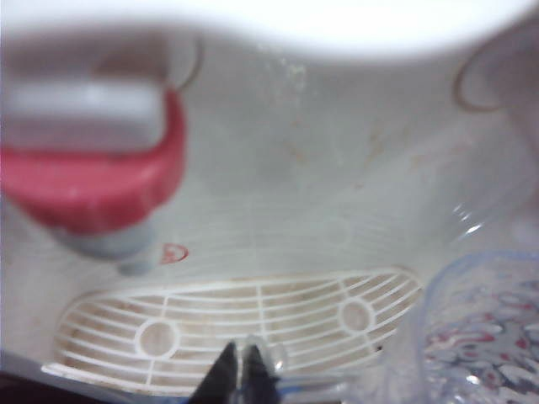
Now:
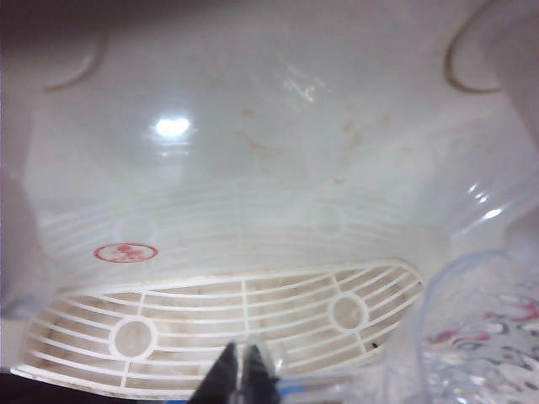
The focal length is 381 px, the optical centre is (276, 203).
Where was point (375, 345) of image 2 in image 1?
[380, 347]
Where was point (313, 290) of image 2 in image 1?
[323, 295]
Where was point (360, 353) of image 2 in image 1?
[366, 354]
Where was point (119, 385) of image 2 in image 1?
[144, 382]
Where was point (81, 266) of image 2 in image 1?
[116, 267]
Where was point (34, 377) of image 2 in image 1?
[64, 375]
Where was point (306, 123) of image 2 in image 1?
[340, 134]
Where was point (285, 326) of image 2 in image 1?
[299, 329]
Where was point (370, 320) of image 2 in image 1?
[376, 323]
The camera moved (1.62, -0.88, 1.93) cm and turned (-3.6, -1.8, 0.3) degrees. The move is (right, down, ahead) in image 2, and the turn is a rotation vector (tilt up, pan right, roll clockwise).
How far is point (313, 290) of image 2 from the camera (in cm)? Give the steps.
Same point in image 1: (323, 295)
Lens distortion: small
Corrected for the turn = (323, 295) rotated by (3.6, 1.8, -0.3) degrees = (335, 270)
Disparity in x = 335 - 313 = 22 px
Pixels from centre = 335 - 276 = 59 px
Depth = (focal length * move right - pixels from centre * move ahead) / disparity = (381 * 1.62 - 59 * 1.93) / 22 = (617.22 - 113.87) / 22 = 503.35 / 22 = 22.9 cm
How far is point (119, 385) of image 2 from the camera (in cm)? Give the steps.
Same point in image 1: (144, 382)
Lens distortion: small
Corrected for the turn = (144, 382) rotated by (3.6, 1.8, -0.3) degrees = (161, 353)
Disparity in x = 161 - 119 = 42 px
Pixels from centre = 161 - 276 = -115 px
Depth = (focal length * move right - pixels from centre * move ahead) / disparity = (381 * 1.62 - (-115) * 1.93) / 42 = (617.22 - (-221.95)) / 42 = 839.17 / 42 = 20.0 cm
